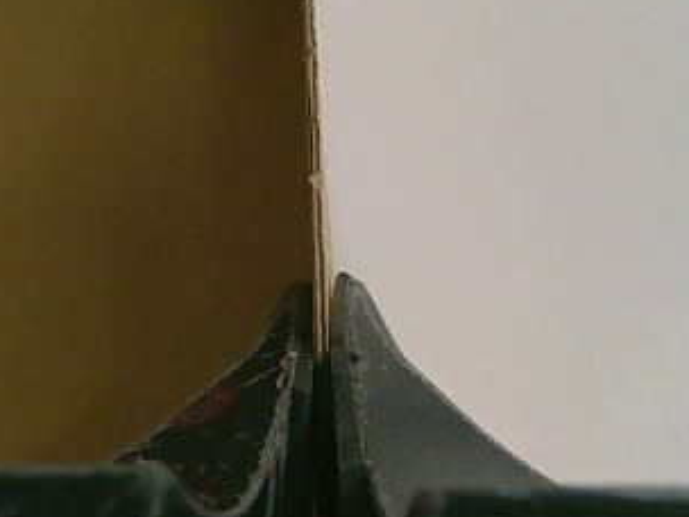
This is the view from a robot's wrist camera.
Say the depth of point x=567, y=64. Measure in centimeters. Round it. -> ~54 centimeters
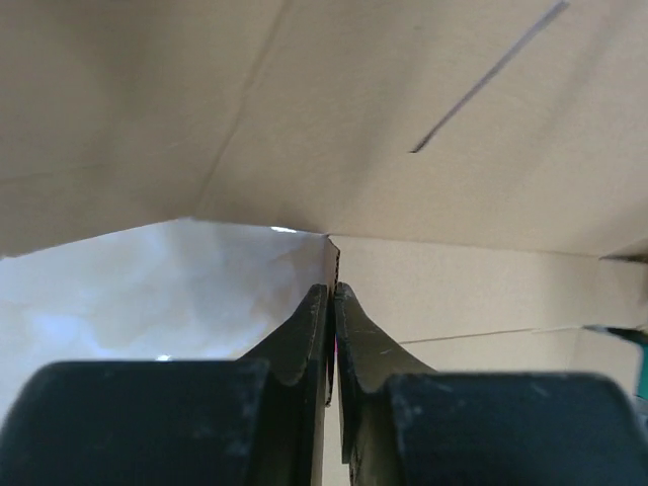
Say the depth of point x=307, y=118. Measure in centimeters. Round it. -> ~13 centimeters
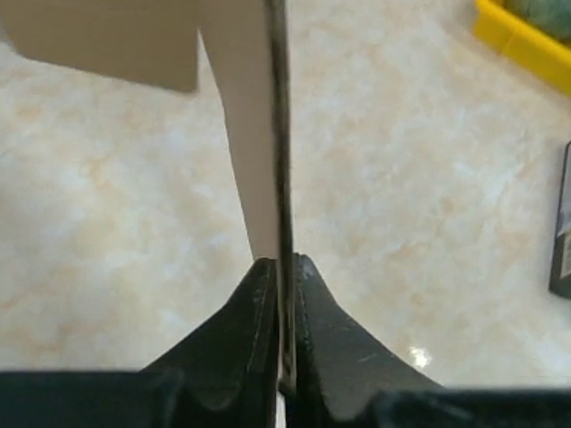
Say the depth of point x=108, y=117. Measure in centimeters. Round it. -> ~65 centimeters
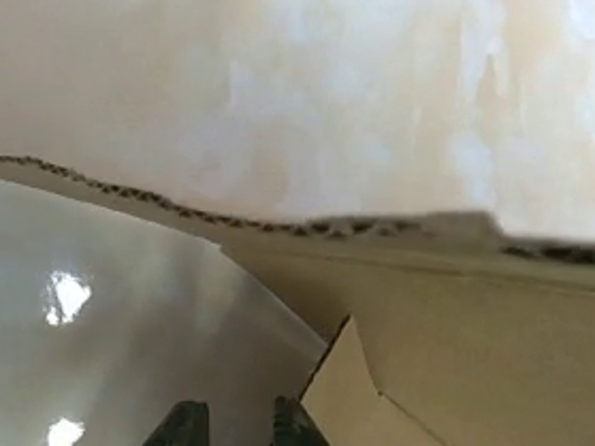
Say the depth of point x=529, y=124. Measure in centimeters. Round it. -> ~24 centimeters
